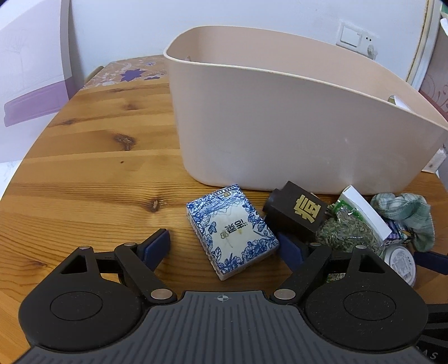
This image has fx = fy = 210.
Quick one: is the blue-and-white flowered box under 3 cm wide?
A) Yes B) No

B)

